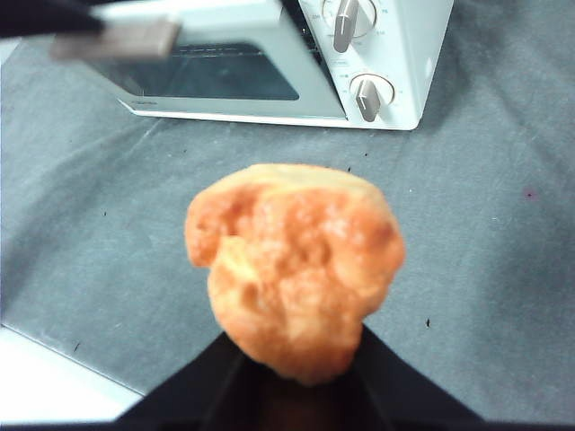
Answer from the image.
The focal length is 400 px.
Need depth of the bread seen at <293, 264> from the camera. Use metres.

Around 0.08 m.

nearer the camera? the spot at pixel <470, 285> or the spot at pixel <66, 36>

The spot at pixel <66, 36>.

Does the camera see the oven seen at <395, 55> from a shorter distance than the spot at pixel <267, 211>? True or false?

False.

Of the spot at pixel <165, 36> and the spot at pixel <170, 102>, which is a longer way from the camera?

The spot at pixel <170, 102>.

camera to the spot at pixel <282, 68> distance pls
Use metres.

Around 0.35 m.

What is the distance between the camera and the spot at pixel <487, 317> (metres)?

Around 0.30 m.

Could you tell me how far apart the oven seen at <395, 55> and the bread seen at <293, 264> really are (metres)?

Around 0.26 m.

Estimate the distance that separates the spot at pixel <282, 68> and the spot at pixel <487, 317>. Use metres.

Around 0.26 m.

